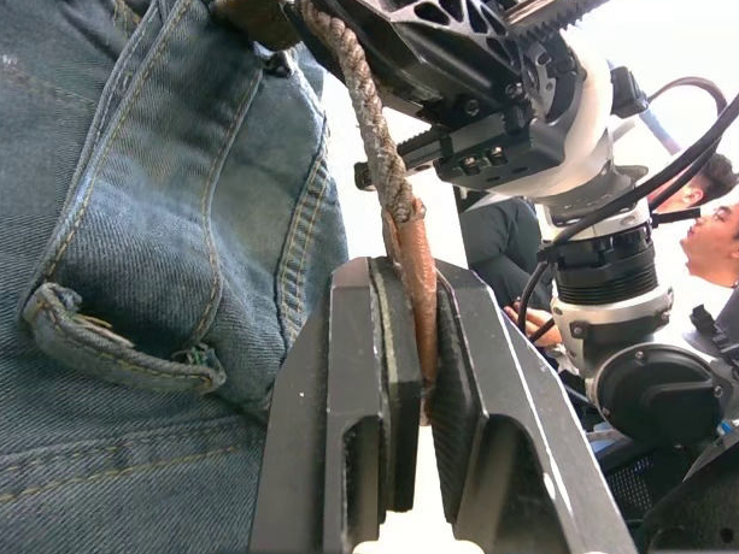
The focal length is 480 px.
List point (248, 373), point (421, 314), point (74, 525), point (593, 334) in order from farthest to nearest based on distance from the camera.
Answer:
point (593, 334) > point (248, 373) > point (74, 525) > point (421, 314)

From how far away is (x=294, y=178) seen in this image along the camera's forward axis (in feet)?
0.761

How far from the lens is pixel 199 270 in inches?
5.52

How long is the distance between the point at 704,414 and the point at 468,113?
0.681 ft

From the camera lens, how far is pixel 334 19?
0.098 m

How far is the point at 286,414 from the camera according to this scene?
2.38 inches

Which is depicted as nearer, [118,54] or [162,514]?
[162,514]

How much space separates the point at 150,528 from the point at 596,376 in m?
0.243

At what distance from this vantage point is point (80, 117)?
0.579ft

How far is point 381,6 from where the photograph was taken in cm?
10.1

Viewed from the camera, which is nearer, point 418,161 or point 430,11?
point 430,11

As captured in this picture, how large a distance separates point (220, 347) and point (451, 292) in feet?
0.293

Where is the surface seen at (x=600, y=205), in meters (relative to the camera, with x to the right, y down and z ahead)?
(0.115, -0.036, 0.236)

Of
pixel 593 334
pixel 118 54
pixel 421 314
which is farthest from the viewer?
pixel 593 334

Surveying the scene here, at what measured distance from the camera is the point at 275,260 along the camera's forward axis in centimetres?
20.5

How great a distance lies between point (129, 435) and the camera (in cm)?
12.6

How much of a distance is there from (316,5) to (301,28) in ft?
0.036

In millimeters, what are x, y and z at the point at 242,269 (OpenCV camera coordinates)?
(-49, -3, 182)

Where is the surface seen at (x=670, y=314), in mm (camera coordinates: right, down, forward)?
(168, 21, 265)

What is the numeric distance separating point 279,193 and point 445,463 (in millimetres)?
176

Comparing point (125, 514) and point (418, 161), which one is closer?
point (125, 514)

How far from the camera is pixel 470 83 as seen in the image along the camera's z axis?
0.123 m

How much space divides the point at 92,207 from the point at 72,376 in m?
0.045
